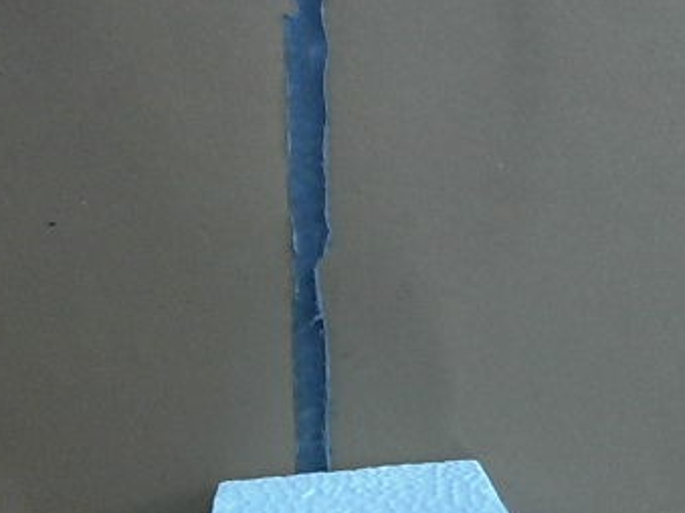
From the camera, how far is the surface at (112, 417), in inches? 8.5
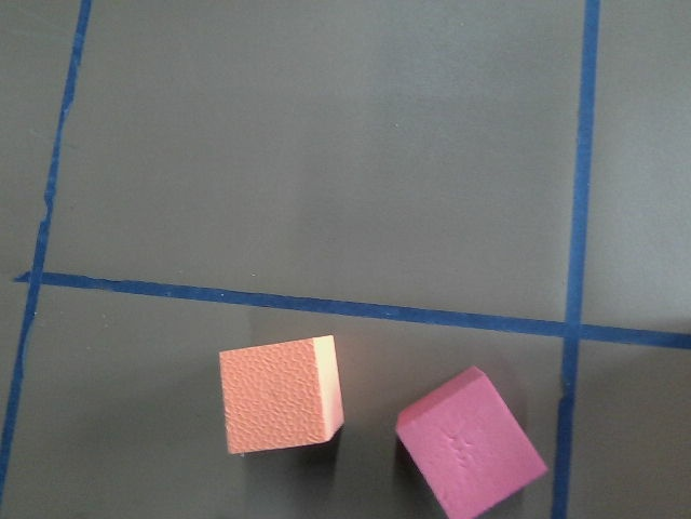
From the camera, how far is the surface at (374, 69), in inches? 14.7
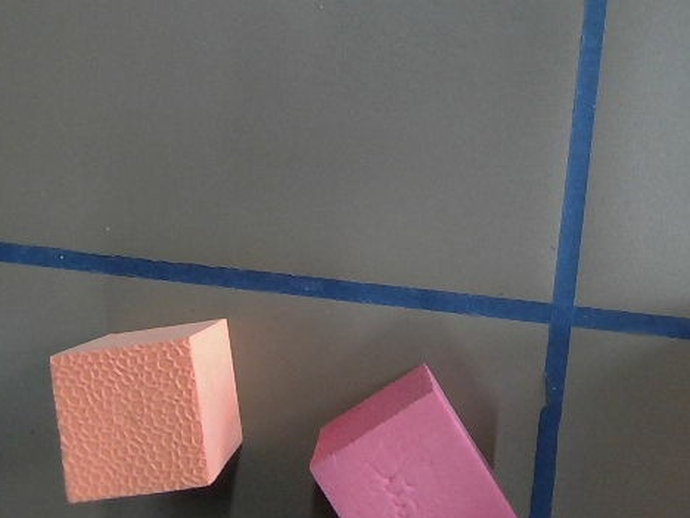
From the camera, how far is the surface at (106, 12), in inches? 13.1
